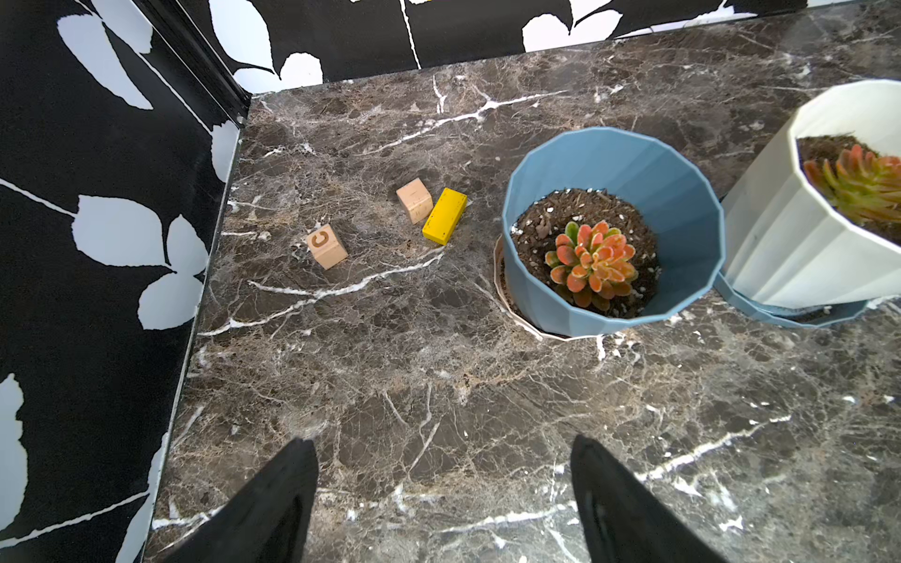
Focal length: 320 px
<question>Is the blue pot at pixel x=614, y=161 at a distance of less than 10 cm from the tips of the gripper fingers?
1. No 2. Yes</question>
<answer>1</answer>
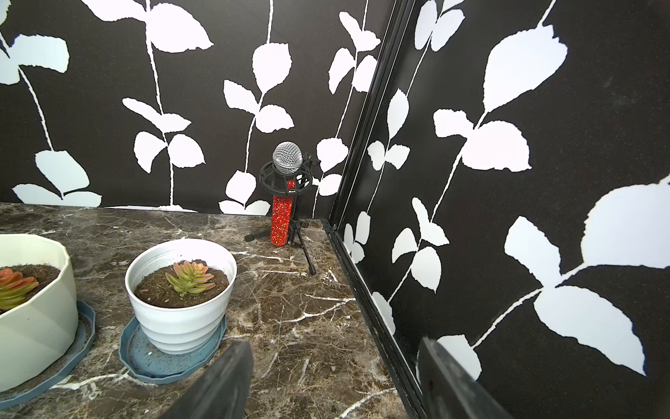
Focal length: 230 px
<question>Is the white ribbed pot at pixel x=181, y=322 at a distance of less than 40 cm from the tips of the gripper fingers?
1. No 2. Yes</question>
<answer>2</answer>
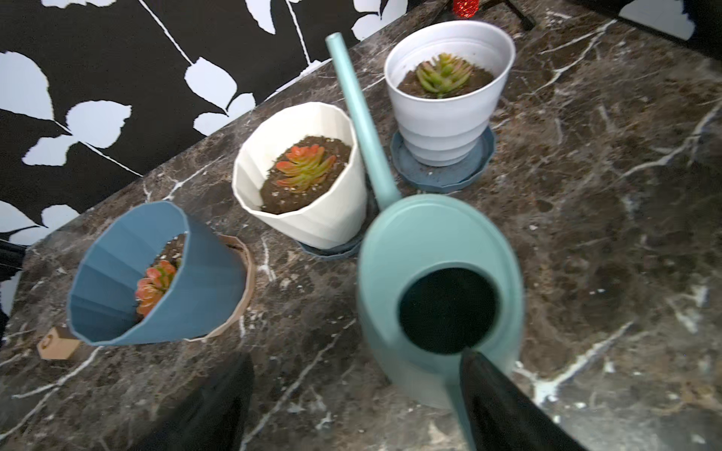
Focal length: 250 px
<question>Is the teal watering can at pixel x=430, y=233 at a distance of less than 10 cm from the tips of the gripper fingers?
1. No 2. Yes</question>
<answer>2</answer>
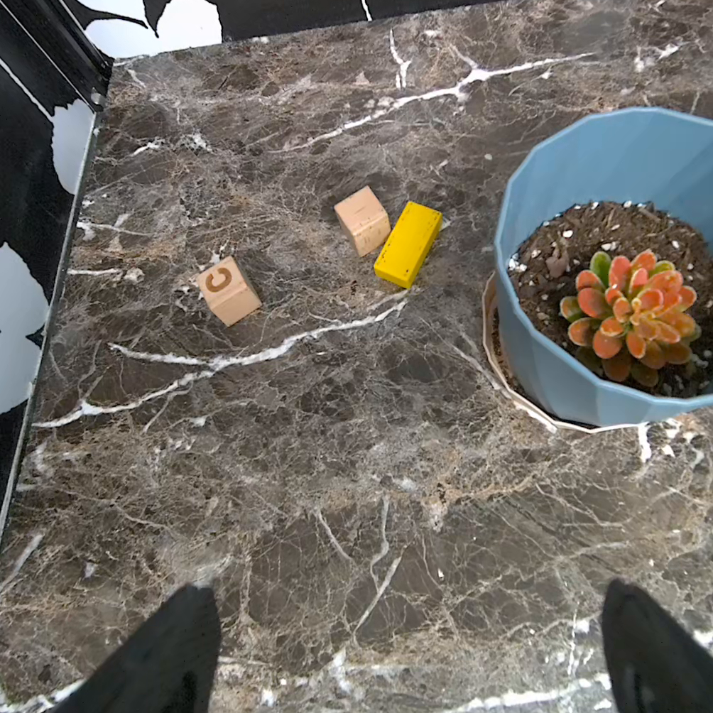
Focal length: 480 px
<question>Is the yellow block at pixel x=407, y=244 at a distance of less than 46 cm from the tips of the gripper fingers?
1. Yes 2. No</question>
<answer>1</answer>
